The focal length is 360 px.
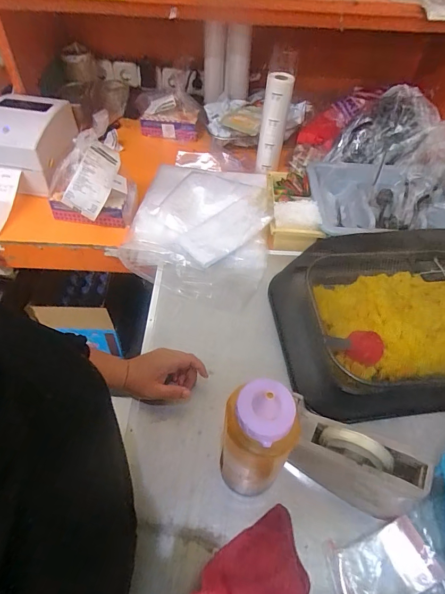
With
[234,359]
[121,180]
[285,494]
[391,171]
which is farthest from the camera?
[391,171]

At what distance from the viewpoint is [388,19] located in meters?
0.81

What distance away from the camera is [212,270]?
2.503 ft

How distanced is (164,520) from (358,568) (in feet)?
0.82

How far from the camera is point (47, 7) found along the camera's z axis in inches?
32.55

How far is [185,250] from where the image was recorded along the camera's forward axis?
0.79 meters

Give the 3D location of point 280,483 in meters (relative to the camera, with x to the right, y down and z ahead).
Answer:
(0.083, 0.263, 0.515)

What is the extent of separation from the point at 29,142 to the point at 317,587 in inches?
39.60

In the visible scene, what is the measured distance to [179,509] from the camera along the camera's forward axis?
491 mm

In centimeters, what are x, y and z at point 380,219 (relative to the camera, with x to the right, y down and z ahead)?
(38.6, -18.9, 87.9)

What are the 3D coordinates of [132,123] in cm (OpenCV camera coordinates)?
(-29.9, -57.8, 120.1)

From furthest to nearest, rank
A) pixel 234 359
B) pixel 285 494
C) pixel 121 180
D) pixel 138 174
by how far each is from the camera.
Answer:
pixel 138 174
pixel 121 180
pixel 234 359
pixel 285 494

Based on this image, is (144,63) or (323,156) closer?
(323,156)

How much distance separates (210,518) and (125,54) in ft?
4.79

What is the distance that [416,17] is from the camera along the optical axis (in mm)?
801

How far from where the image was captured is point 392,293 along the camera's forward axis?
0.69 meters

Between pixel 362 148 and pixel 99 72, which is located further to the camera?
pixel 99 72

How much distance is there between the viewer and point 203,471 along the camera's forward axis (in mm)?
524

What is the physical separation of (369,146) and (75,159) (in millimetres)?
729

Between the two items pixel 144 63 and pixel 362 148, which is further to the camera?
pixel 144 63

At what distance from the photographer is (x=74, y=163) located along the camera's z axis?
80.5cm

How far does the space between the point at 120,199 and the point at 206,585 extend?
2.401ft

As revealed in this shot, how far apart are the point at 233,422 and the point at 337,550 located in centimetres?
24.2
